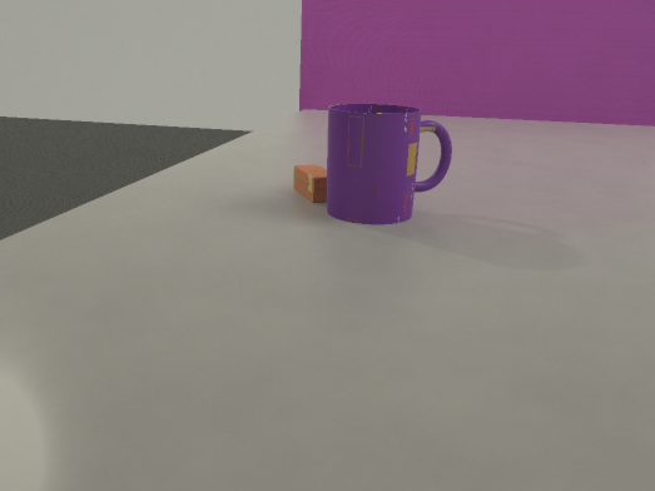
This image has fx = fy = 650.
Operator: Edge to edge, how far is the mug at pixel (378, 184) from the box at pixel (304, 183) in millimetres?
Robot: 6 millimetres
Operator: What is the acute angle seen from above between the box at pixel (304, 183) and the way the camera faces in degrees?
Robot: 21 deg
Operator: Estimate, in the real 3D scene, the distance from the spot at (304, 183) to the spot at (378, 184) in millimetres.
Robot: 113 millimetres
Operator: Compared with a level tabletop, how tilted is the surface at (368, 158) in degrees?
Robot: 89 deg
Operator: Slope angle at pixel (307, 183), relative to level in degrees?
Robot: 89 deg
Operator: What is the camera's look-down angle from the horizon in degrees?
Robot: 18 deg
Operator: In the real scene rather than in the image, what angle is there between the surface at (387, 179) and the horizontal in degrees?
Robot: 88 deg
